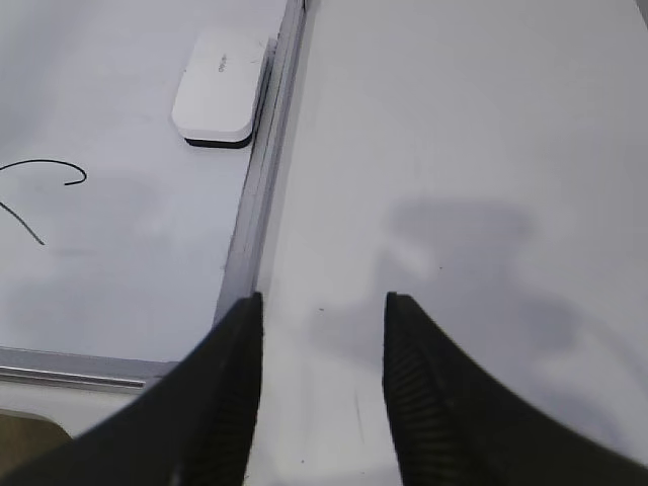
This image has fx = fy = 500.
1. How far off is the point at (599, 79) from whoever took this picture? A rough figure will do. Tell me briefly.
46 cm.
2. Which is the far one, the point at (138, 31) or the point at (304, 253)? Tell me briefly.
Probably the point at (138, 31).
3. What's the camera's distance to the point at (198, 108)? A rough figure will do. Answer in a sentence.
The depth is 39 cm.
4. which one is more distant the point at (204, 39) or the point at (181, 456)
Tell me briefly.
Farther: the point at (204, 39)
5. From the camera, how far is the point at (124, 440)? A rough figure will do. Tell me briefly.
Roughly 7 cm.
6. What is the distance between the point at (198, 108) and the point at (304, 253), measured point to point? A rough figure will do. Tell me briefly.
Best guess: 14 cm.
